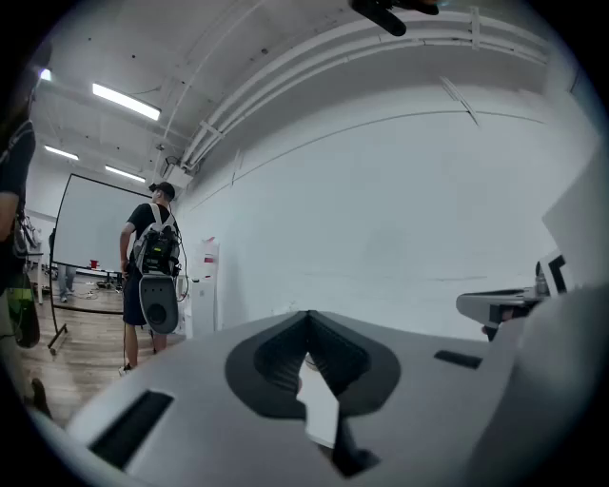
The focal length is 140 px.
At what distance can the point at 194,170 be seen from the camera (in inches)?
105.54

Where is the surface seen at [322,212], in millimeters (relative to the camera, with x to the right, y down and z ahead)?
(110, -211, 931)

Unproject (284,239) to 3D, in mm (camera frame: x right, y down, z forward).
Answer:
(-162, -38, 1074)

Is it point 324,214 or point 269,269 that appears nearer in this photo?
point 324,214

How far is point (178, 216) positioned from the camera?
11.322 ft

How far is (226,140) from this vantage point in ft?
7.193

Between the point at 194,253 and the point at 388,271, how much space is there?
1889mm

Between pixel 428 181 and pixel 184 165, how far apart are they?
3.693 m

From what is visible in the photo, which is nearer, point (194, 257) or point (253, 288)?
point (253, 288)

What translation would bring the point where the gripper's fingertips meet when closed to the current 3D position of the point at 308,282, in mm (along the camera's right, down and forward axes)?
(13, 191, 795)

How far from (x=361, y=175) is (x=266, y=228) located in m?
0.836

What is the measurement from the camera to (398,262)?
64.7 centimetres

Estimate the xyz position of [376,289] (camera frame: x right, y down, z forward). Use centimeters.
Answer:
(36.9, 23.7, 68.3)

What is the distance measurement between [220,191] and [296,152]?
1.413 m

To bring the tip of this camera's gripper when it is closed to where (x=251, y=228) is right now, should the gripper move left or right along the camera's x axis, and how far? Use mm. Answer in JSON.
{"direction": "left", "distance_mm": 524}

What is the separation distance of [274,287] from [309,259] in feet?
1.236

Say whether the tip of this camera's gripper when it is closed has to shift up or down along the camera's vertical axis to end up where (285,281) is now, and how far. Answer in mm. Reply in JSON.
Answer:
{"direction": "down", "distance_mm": 212}

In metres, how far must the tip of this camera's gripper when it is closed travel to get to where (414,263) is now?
0.723

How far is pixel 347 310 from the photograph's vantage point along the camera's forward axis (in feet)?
2.441

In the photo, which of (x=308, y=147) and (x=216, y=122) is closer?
(x=308, y=147)

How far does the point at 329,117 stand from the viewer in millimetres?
1027

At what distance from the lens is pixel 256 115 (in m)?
1.851

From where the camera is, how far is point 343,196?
0.866 meters

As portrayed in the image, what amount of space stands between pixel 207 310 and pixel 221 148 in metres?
2.847

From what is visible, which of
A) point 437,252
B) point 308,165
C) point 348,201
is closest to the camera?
point 437,252

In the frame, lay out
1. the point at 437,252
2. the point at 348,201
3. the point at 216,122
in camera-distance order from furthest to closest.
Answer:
the point at 216,122 → the point at 348,201 → the point at 437,252

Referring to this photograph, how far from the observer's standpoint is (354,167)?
0.849 metres
